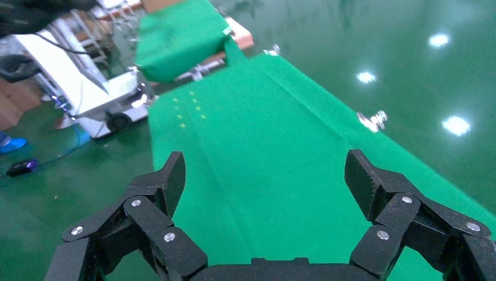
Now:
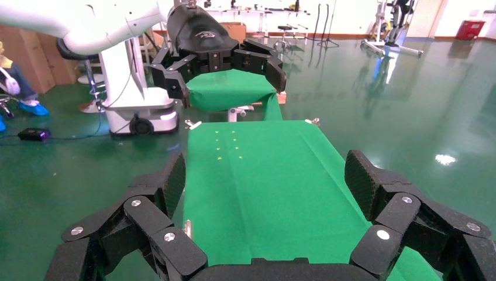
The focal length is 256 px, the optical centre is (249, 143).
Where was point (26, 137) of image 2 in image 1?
[16, 173]
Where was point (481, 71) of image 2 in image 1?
out of view
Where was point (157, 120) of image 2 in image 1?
[131, 109]
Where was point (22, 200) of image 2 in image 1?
[36, 231]
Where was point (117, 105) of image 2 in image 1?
[84, 109]
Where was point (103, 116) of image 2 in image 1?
[78, 126]
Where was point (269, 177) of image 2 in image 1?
[237, 126]
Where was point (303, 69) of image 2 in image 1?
[266, 1]
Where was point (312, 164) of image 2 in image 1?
[279, 96]
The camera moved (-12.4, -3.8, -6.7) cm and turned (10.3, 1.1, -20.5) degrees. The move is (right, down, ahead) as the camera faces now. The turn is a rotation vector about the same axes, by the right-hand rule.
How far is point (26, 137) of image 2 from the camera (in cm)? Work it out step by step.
In image 1: (16, 173)
Lens distortion: small
With the camera's turn undone = (16, 173) rotated by (-10.3, -1.1, 20.5) degrees = (1, 133)
Shift in x = 1 − 26 = -25 px
Pixels from centre = 1 − 249 = -248 px
Depth = (focal length × move right − pixels from centre × move ahead) ÷ shift = (256 × (-12.4) − (-248) × (-6.7)) ÷ (-25) = (-3174.4 − 1661.6) ÷ (-25) = -4836 ÷ (-25) = 193.4 cm
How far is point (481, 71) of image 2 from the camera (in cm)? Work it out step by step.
In image 1: out of view, so can't triangulate
Estimated depth ≈ 355.7 cm
